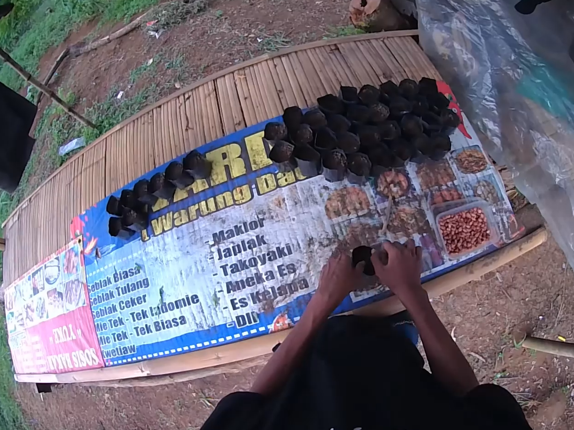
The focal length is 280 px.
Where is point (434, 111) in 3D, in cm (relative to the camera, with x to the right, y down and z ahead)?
(39.2, -29.3, 65.7)

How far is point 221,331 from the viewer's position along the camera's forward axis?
0.671 meters

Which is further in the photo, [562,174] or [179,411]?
[179,411]

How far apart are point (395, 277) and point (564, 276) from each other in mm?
1711

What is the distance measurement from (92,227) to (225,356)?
654mm

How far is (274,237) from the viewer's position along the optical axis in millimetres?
706

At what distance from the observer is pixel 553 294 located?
1107 mm

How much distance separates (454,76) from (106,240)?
1.350m

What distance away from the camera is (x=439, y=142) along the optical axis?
25.14 inches

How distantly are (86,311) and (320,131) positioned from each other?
0.961 m

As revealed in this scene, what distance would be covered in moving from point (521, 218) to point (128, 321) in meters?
1.223

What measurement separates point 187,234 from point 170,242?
0.061 metres

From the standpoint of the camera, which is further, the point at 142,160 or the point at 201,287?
the point at 142,160

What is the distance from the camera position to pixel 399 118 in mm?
670

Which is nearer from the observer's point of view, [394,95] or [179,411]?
[394,95]

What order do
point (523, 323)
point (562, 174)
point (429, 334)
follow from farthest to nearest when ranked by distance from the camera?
point (523, 323) → point (562, 174) → point (429, 334)

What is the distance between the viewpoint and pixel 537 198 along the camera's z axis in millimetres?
782

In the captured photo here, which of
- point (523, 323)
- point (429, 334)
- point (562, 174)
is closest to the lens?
point (429, 334)

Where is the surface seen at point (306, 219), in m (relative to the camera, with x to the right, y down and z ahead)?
(0.048, 0.012, 0.700)

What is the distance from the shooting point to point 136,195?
0.761m

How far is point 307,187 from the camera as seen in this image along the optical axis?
2.371ft

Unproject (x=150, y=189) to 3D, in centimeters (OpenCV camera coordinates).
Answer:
(-39.8, -7.9, 74.6)

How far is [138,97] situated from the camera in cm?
232.4
